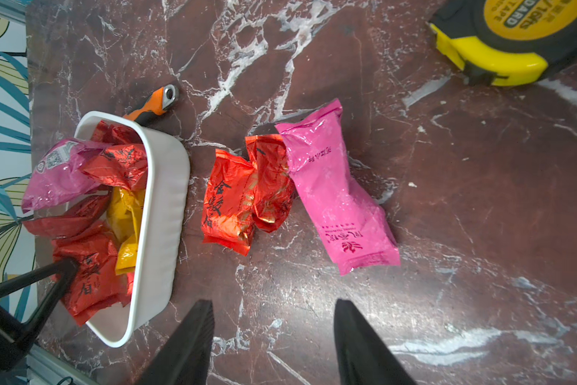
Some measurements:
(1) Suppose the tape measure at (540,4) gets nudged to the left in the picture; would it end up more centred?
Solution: yes
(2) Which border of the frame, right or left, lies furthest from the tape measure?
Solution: left
